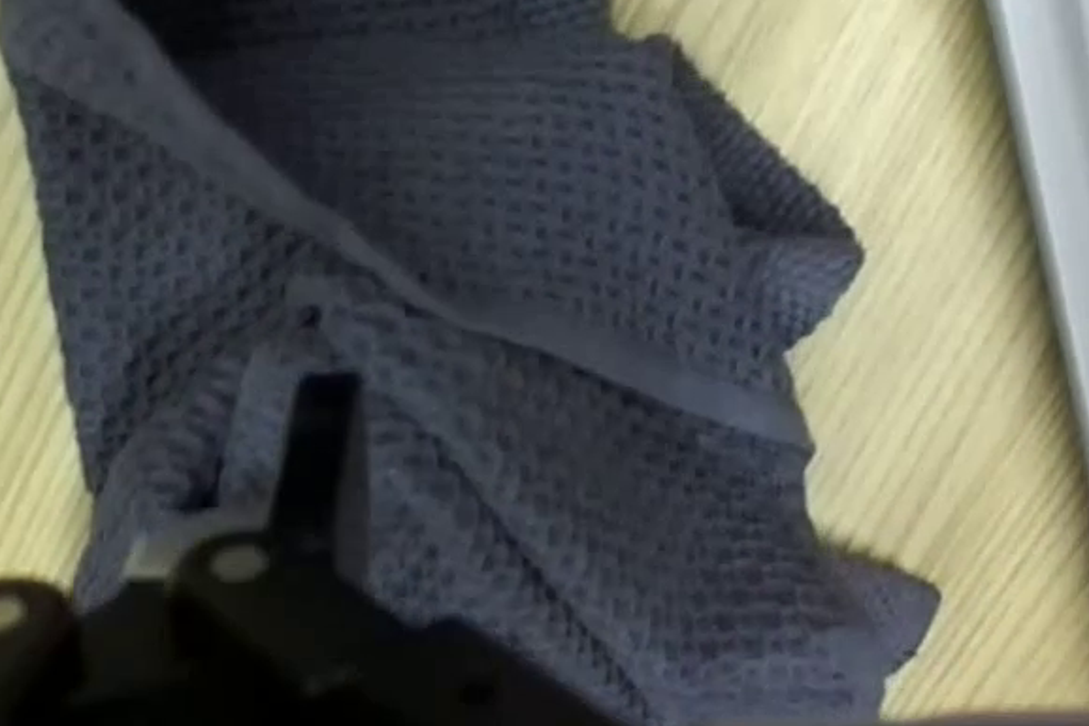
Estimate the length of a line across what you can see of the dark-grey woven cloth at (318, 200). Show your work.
Actual size ~ 13.2 cm
Edges: (44, 239), (762, 138)
Size in pixels = sqrt((762 - 44)**2 + (239 - 138)**2) = 725 px
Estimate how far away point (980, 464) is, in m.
0.288
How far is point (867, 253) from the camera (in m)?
0.268
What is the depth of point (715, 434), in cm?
23.9
